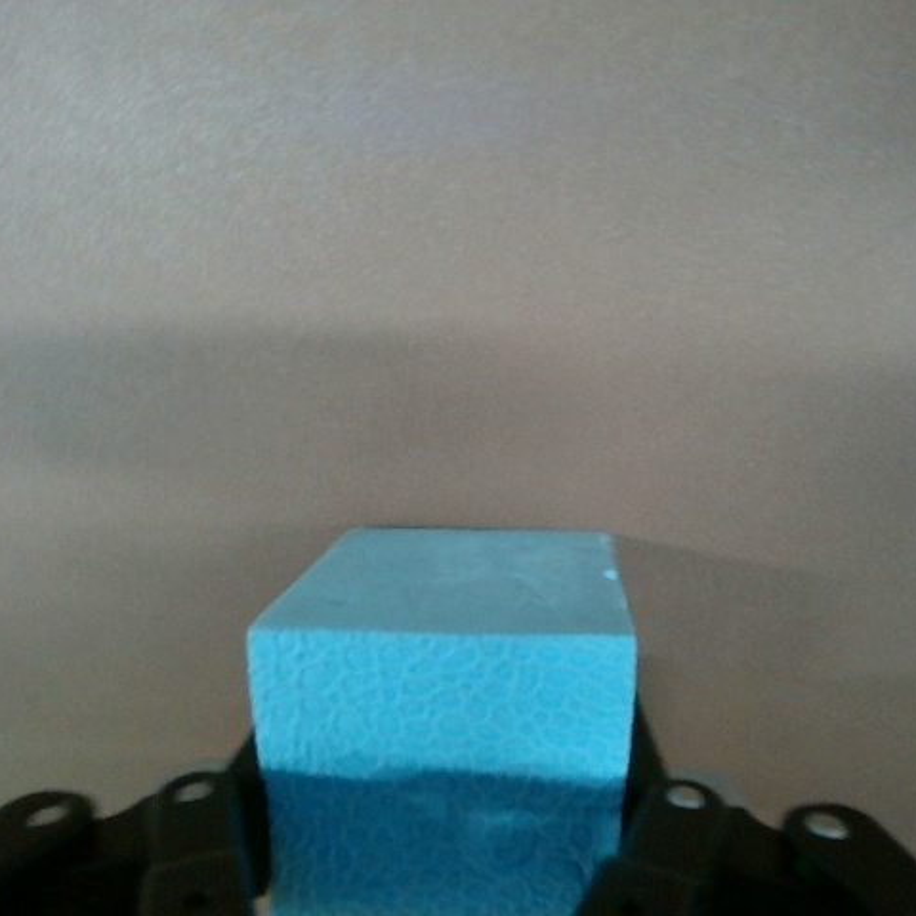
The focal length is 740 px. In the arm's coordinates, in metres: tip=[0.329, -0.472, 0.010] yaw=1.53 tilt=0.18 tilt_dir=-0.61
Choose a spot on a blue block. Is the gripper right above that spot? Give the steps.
Blue block: pixel (443, 676)
Spot straight below the gripper: (459, 745)
Gap right in the image: about 0.005 m (measured in the arm's xy plane; from this camera angle, the point appears left of the landing spot)
Gap up in the image: about 0.041 m
Image right, in the arm's axes = (cos(yaw), sin(yaw)) = (cos(1.53), sin(1.53)) = (0.041, 0.999)
Image up, in the arm's axes = (-sin(yaw), cos(yaw)) = (-0.999, 0.041)
Move = gap right * image right + gap up * image up = 0.005 * (0.041, 0.999) + 0.041 * (-0.999, 0.041) = (-0.041, 0.007) m
New position = tip + move = (0.329, -0.472) + (-0.041, 0.007) = (0.288, -0.465) m
Distance to move = sqrt((-0.041)^2 + 0.007^2) = 0.042 m
Lined up (within 0.02 m)? 0.042 >= 0.02, so no
